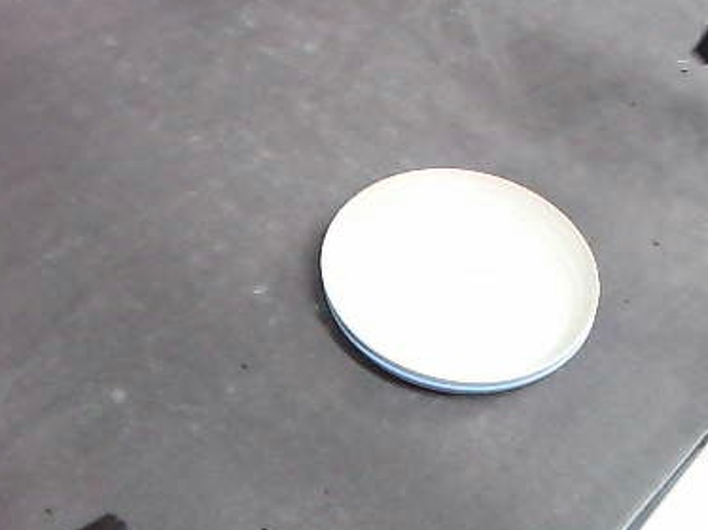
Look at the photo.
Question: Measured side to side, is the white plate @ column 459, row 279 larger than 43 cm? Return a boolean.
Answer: false

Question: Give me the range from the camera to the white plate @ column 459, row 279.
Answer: approximately 25.2 in

